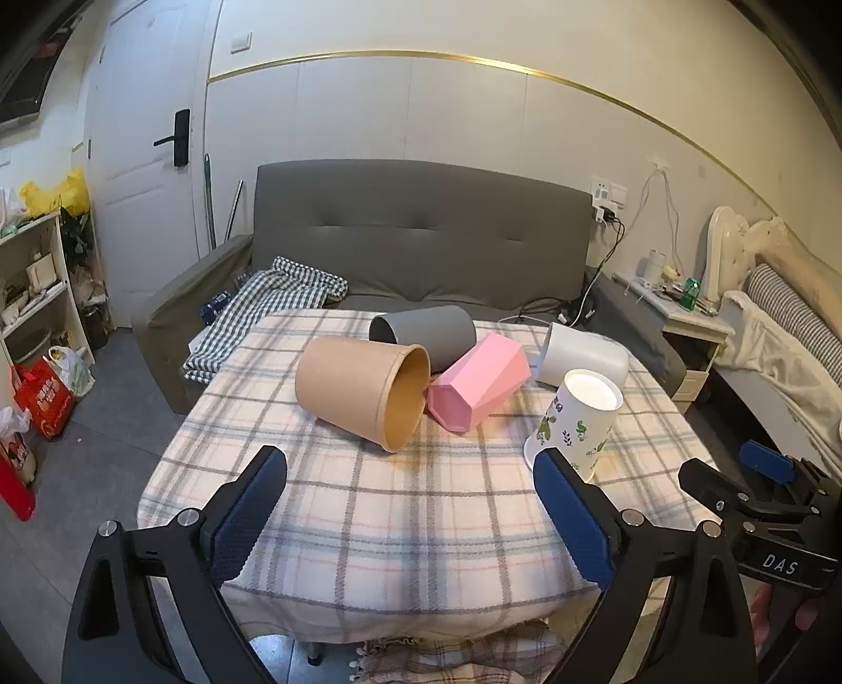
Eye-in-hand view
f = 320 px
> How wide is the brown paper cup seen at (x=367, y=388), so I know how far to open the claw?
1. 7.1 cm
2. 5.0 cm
1
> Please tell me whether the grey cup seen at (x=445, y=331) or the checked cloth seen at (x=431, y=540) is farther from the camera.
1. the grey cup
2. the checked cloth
1
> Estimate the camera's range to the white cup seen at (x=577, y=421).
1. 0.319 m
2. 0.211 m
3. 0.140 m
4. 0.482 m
2
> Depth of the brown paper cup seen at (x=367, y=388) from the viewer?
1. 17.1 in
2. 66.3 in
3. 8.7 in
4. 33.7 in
3
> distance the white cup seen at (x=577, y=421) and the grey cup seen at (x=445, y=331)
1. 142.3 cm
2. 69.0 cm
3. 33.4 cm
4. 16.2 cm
4
